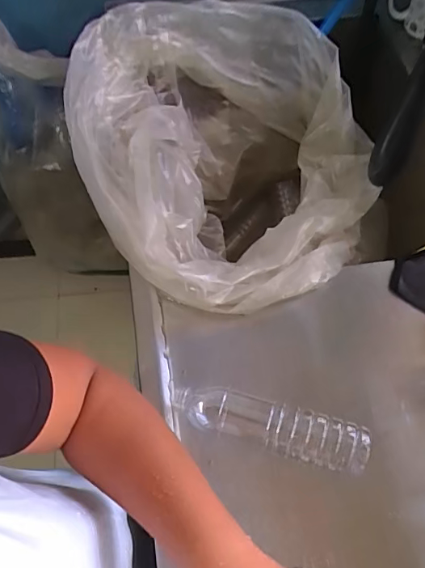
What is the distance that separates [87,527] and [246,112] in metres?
0.841

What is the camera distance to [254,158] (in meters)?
1.010

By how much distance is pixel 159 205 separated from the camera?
25.15 inches

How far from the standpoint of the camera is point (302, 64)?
887 mm

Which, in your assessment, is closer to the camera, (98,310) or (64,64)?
(64,64)

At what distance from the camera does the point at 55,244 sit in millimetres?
1427

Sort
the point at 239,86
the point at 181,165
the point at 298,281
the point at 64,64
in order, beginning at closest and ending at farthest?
1. the point at 298,281
2. the point at 181,165
3. the point at 239,86
4. the point at 64,64

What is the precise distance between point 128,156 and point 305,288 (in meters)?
0.326

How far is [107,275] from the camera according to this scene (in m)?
1.696

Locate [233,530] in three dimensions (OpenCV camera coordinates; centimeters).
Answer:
(1.5, 16.8, 29.1)

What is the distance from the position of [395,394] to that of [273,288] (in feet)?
0.642

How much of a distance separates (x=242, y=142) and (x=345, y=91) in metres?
0.228

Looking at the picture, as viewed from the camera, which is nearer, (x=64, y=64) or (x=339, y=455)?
(x=339, y=455)

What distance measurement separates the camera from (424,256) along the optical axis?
0.600m

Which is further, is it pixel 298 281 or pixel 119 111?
pixel 119 111

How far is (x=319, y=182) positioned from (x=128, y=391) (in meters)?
0.570

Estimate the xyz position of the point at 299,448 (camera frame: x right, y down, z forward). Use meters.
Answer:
(0.091, 0.174, 0.462)

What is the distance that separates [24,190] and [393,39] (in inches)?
35.55

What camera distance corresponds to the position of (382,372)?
55.9 cm

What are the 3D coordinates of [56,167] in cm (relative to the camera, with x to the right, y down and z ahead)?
(-35.3, -25.1, 111.7)

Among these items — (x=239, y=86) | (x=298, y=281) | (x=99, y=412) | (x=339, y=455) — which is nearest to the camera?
(x=99, y=412)

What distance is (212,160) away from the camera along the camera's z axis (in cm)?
91.6

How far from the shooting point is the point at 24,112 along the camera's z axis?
1.182 meters
